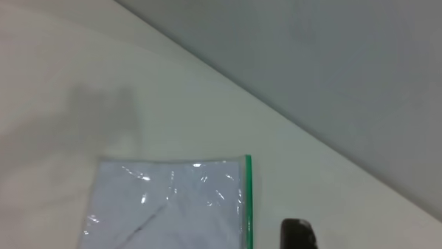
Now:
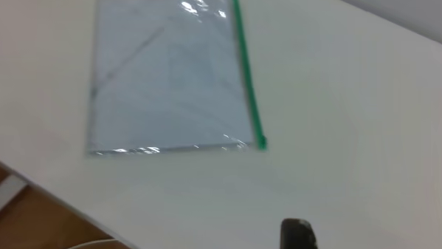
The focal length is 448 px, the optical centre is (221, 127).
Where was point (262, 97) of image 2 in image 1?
out of view
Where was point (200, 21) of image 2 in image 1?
[205, 204]
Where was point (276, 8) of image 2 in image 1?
[295, 192]
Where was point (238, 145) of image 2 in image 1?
out of view
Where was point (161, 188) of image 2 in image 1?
out of view
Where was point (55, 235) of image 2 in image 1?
out of view
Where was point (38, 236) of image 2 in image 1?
out of view
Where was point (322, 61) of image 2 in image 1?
out of view
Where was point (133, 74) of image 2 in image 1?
out of view
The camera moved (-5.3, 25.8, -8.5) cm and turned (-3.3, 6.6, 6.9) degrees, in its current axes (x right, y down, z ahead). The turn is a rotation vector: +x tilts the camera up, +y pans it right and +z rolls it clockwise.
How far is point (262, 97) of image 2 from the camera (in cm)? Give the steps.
Same point in image 1: out of view, so can't triangulate
Estimated depth ≈ 66.2 cm
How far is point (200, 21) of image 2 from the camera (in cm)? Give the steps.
Same point in image 1: (205, 204)
Lens distortion: small
Corrected for the turn = (205, 204) rotated by (3.3, -6.6, -6.9) degrees = (161, 183)
Disparity in y = 183 - 21 = 162 px
Pixels from centre = 183 - 127 = 56 px
Depth = (focal length * move down - pixels from centre * move ahead) / disparity = (448 * 25.8 - 56 * (-8.5)) / 162 = (11558.4 - (-476)) / 162 = 12034.4 / 162 = 74.3 cm
